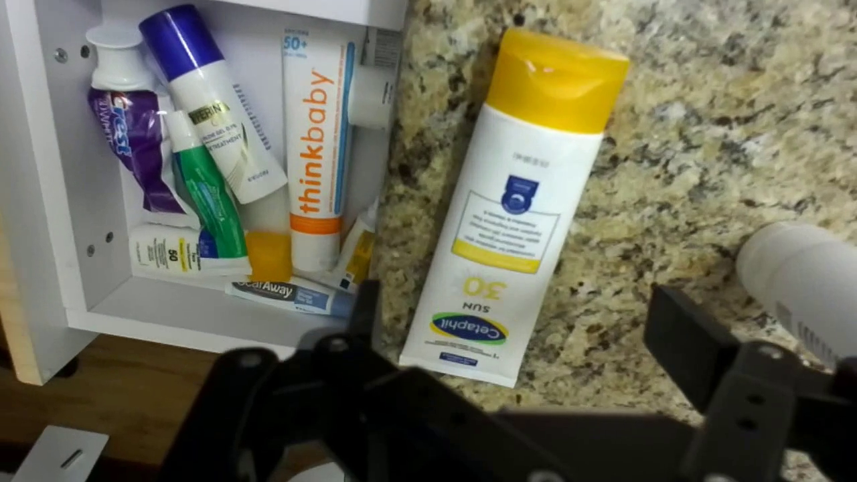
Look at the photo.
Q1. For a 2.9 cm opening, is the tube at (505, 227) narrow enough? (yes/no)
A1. no

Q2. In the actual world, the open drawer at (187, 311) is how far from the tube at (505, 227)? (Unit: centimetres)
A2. 28.0 cm

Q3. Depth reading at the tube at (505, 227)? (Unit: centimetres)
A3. 19.0 cm

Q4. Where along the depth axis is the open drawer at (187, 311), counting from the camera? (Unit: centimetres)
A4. 36.7 cm

